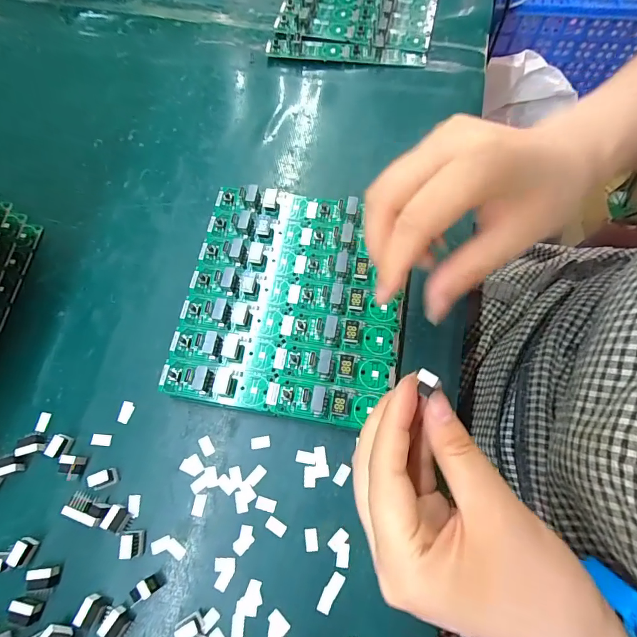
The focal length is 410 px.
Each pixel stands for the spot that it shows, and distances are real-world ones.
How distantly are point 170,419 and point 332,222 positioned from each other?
6.58 inches

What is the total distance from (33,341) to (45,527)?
0.385 ft

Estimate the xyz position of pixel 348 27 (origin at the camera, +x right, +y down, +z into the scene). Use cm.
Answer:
(2.6, -25.8, 36.0)

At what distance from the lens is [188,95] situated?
0.345m

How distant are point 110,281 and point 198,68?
0.679 ft

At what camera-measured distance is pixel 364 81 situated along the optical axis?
0.344 metres

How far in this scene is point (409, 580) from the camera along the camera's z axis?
0.150 metres

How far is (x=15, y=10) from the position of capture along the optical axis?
385 millimetres

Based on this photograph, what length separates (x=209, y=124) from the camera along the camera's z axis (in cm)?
33.4

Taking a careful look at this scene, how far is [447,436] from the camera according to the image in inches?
6.82

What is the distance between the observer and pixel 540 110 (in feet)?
2.820

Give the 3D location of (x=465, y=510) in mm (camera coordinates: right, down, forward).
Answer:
(58, 76, 160)

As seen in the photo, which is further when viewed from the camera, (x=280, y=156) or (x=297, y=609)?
(x=280, y=156)

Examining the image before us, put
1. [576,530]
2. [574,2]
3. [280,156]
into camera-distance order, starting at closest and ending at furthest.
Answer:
[576,530] < [280,156] < [574,2]

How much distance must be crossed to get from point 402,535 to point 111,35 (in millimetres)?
459

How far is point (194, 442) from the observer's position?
0.249 metres

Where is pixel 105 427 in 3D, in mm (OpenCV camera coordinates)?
(-132, 68, 252)

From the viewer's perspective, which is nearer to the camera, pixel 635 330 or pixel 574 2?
pixel 635 330

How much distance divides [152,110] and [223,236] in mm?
152

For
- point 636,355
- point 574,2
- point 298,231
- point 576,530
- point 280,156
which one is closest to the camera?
point 636,355

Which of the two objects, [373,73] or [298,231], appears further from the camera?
[373,73]

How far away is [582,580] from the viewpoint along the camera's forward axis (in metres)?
0.153

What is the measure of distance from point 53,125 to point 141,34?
0.121m
